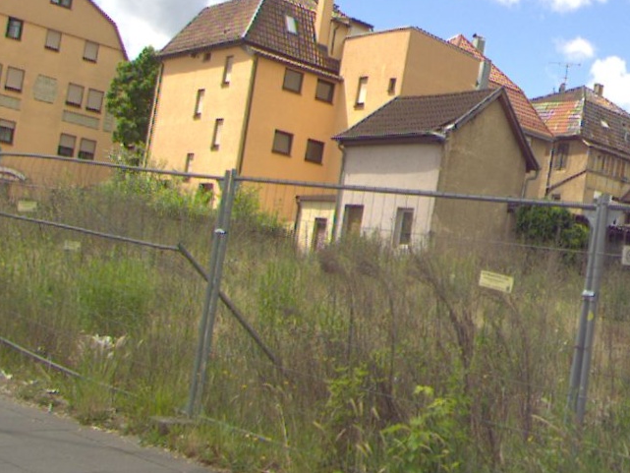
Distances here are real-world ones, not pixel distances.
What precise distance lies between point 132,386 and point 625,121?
64.9 meters

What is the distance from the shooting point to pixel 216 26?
2191 inches

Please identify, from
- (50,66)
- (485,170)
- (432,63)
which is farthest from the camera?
(50,66)

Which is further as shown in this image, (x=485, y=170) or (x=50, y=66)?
(x=50, y=66)

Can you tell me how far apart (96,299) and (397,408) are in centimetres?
507

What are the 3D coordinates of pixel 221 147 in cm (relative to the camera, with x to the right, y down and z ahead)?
(-429, -422, 5143)

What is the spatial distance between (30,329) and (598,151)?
189 ft

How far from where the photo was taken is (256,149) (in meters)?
50.2

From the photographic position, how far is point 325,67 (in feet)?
174

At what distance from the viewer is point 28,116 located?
67.3 metres

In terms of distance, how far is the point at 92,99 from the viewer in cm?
6934

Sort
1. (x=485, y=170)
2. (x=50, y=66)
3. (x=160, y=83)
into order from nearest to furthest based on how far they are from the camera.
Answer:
(x=485, y=170), (x=160, y=83), (x=50, y=66)

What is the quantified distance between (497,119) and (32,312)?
17732mm

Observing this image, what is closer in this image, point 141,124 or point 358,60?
point 358,60

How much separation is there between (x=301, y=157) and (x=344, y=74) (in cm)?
490

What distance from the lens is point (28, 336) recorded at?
10.3 m

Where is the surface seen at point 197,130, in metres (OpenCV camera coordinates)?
(-5.75, -5.29, 54.18)

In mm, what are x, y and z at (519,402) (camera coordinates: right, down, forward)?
(1540, 1222, 7260)

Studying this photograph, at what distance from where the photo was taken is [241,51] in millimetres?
51358

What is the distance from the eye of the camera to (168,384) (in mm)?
9119

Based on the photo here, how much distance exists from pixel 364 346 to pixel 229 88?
44.2m

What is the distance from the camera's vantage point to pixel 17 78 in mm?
66980

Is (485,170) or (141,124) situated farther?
(141,124)
